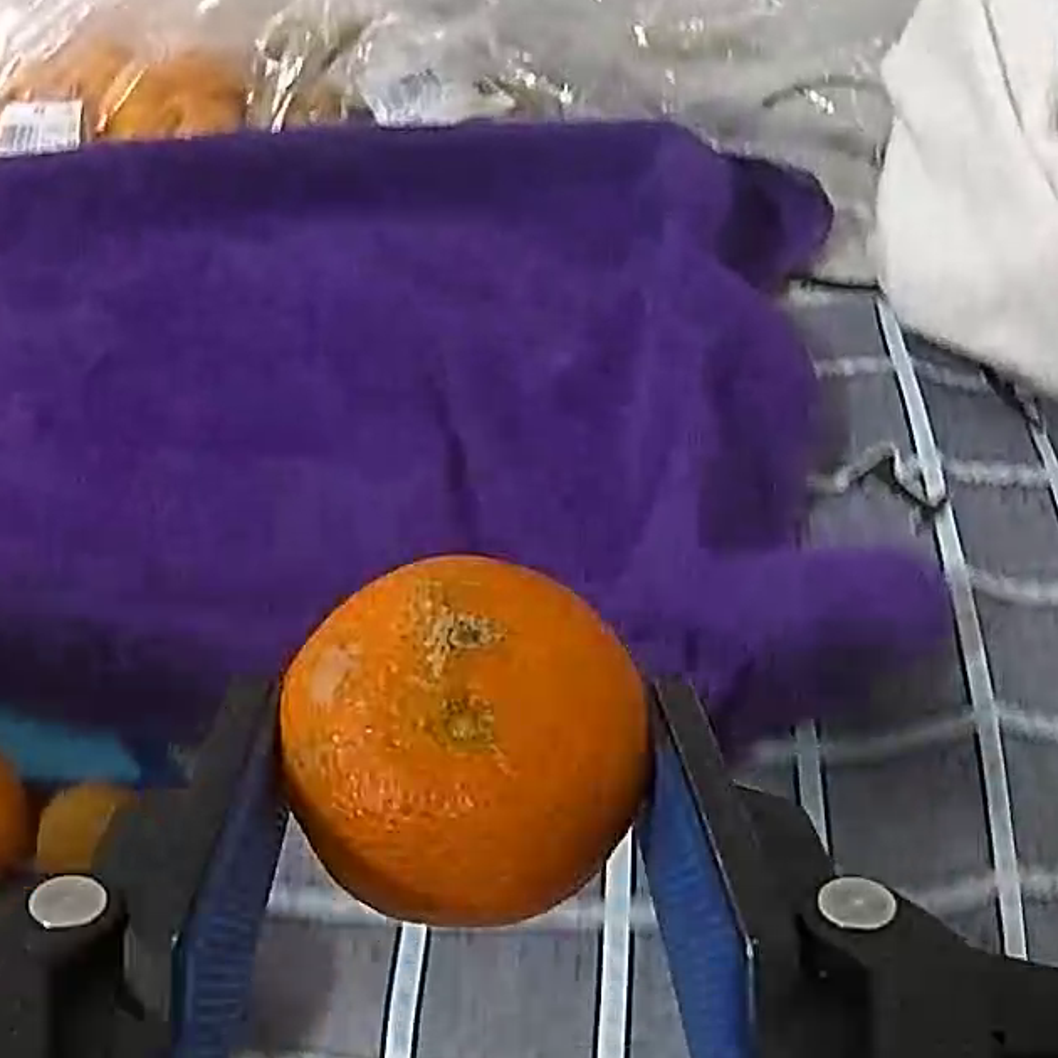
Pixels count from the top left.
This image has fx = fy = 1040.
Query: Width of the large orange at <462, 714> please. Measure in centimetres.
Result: 3.8 cm
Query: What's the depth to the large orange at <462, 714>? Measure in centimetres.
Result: 9.9 cm
